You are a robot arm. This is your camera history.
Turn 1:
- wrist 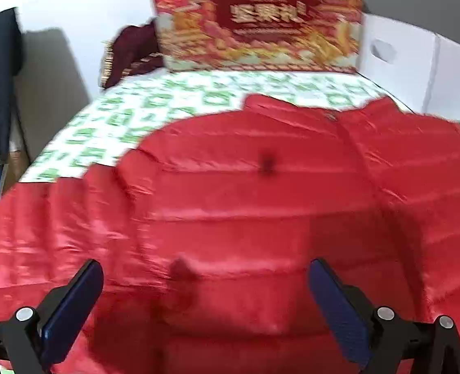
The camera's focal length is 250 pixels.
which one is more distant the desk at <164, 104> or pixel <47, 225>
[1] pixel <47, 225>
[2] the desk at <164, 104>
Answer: [2] the desk at <164, 104>
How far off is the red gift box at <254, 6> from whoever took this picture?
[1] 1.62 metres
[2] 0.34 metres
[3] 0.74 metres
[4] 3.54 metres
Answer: [2] 0.34 metres
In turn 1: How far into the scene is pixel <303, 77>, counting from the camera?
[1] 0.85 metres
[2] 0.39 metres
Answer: [2] 0.39 metres
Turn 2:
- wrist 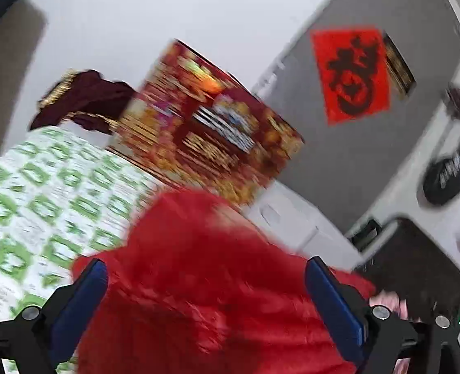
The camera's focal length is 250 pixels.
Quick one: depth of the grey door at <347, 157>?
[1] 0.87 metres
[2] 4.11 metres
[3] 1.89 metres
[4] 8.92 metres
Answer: [1] 0.87 metres
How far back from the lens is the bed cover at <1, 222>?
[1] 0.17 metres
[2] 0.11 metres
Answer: [1] 0.17 metres
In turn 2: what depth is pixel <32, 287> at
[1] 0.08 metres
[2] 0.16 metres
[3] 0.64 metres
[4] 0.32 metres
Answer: [2] 0.16 metres
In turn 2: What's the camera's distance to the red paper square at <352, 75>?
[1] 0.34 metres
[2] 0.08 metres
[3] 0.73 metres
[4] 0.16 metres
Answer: [3] 0.73 metres
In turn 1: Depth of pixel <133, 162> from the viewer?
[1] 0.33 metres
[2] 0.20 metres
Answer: [2] 0.20 metres
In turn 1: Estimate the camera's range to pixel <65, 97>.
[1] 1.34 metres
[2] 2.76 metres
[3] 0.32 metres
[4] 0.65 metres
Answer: [4] 0.65 metres
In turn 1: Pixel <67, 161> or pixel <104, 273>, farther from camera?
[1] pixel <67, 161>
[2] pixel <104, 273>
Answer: [1] pixel <67, 161>
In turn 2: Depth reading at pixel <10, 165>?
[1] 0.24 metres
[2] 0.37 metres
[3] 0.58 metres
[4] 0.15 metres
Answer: [1] 0.24 metres
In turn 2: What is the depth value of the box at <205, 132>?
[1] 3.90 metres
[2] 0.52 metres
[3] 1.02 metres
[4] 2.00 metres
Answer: [2] 0.52 metres
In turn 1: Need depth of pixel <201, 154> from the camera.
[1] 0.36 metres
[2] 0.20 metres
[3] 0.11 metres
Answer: [2] 0.20 metres
